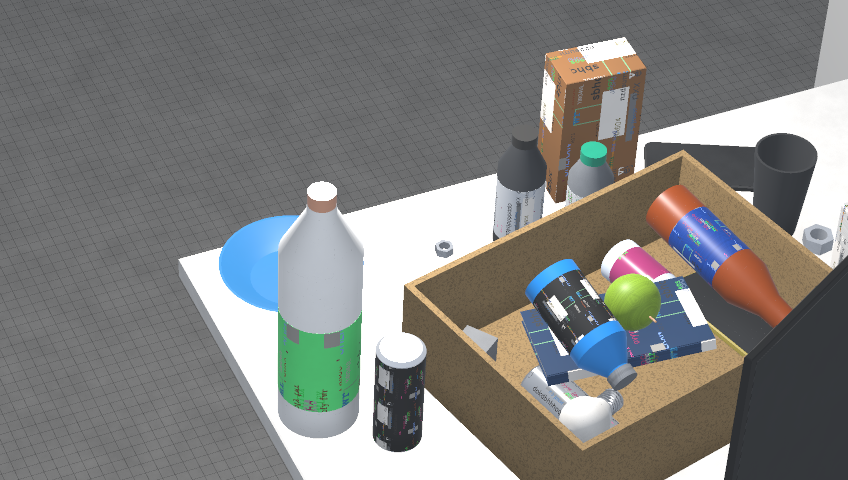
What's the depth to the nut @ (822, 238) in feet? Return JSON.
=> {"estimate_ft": 10.1}
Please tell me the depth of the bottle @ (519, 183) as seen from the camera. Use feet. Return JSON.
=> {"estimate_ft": 9.8}
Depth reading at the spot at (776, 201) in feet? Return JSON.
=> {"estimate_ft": 10.0}
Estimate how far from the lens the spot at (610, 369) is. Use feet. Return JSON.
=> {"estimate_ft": 9.0}
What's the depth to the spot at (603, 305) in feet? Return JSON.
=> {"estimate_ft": 9.1}
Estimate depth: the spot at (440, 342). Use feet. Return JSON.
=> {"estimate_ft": 9.2}
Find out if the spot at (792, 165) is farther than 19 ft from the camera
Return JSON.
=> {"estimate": false}
